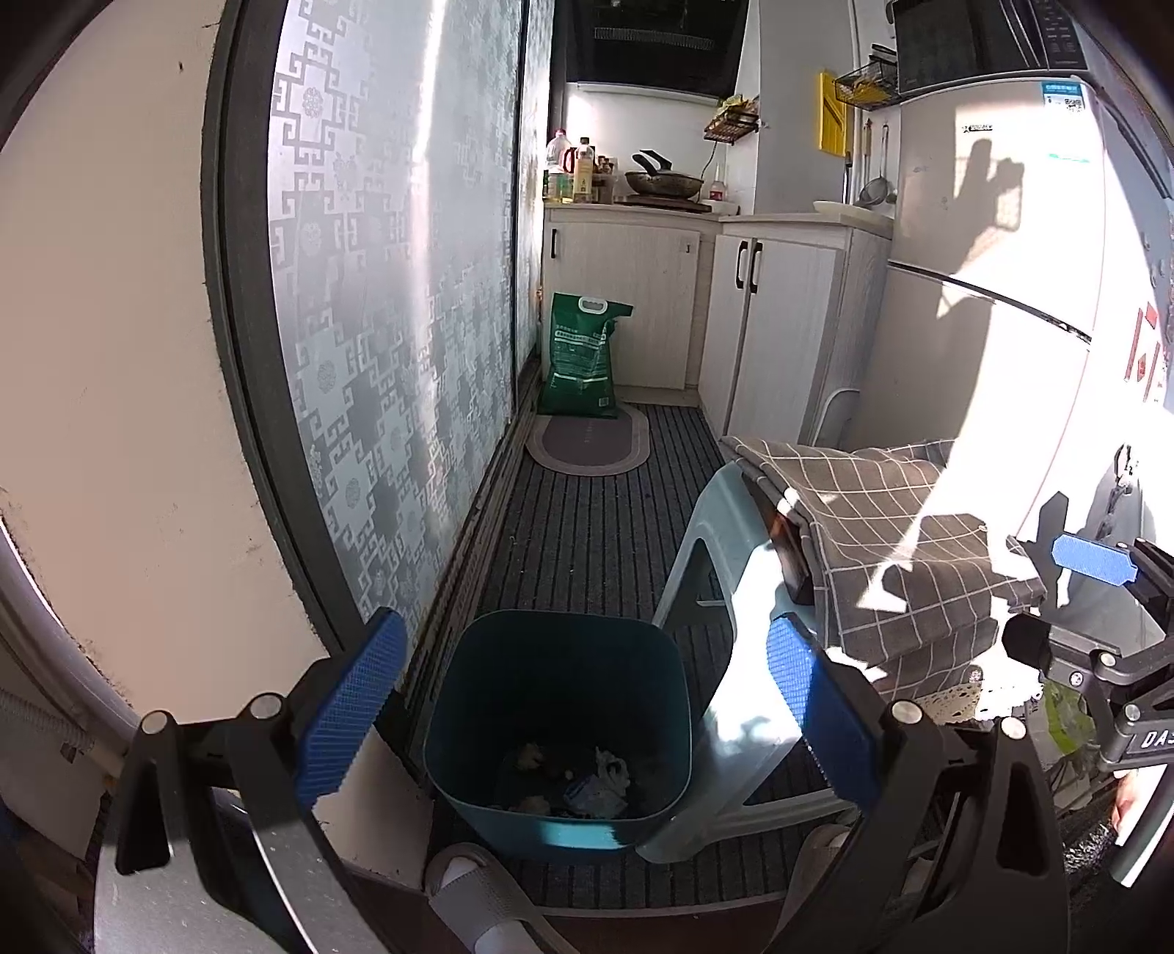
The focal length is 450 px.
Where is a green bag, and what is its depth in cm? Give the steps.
Pixel: (584, 357)
Opposite edges: (575, 415), (593, 298)
Span in pixels = √((593 − 575)² + (415 − 298)²) = 118 px
Actual span ≈ 41.1 cm
Depth = focal length × actual span / span in pixels = 450 × 41.1 / 118 = 156.7 cm
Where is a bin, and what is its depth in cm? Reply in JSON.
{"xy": [562, 727], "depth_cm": 55.8}
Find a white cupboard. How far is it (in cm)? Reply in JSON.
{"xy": [626, 293], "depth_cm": 144.0}
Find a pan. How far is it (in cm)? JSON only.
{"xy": [665, 182], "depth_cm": 137.1}
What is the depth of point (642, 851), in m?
0.433
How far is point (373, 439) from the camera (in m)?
0.423
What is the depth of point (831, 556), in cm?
26.4
